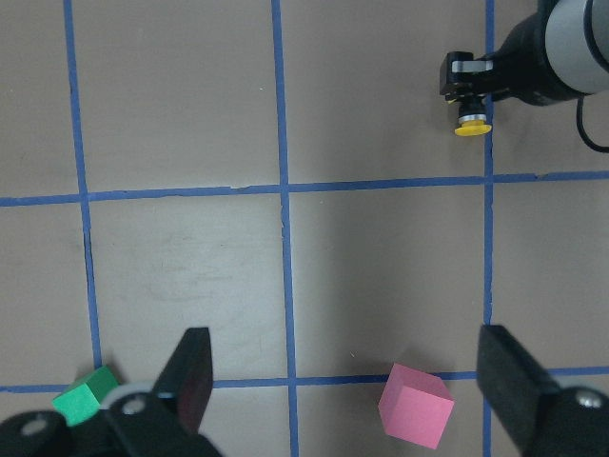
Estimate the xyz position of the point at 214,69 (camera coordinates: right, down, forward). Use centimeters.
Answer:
(-10.8, -18.2, 50.6)

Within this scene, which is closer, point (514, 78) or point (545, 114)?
point (514, 78)

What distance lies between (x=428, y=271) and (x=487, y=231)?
8.4 cm

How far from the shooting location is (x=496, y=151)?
1.684 ft

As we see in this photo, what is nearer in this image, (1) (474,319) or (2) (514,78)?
(2) (514,78)

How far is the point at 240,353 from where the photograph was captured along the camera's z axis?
0.526 m

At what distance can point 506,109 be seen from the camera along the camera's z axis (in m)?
0.511

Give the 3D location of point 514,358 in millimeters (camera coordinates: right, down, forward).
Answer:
(55, 35, 117)

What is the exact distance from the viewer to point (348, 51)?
504 mm

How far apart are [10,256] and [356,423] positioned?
1.503ft

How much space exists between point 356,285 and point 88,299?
0.319 metres

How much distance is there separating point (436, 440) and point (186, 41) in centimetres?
52.4

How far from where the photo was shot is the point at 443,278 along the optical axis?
0.520 m

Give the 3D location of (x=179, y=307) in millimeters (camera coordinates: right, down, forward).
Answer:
(-154, 95, 524)

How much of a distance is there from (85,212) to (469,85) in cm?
44.4

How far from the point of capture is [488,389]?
0.430ft

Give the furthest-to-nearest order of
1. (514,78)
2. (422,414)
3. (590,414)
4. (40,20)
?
(40,20) → (422,414) → (514,78) → (590,414)

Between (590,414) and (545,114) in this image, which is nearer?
(590,414)

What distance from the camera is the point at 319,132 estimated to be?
1.675ft

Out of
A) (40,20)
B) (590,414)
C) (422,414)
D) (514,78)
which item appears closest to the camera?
(590,414)

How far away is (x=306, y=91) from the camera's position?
50.7cm

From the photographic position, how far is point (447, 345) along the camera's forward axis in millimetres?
523

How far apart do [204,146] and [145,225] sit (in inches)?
4.60
